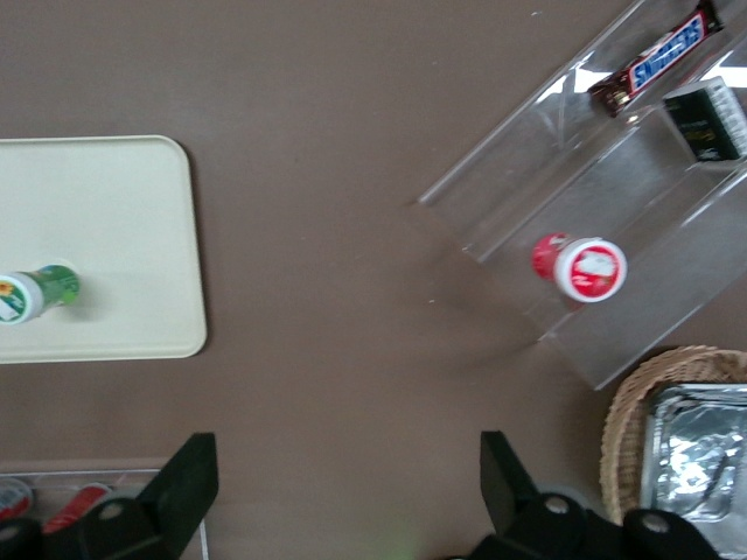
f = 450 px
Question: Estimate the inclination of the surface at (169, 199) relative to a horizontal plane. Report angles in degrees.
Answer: 1

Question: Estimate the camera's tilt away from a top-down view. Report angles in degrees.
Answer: 11

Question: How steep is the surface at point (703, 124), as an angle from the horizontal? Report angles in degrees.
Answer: 85

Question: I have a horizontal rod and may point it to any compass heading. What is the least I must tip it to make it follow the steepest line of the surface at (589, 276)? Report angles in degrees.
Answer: 1

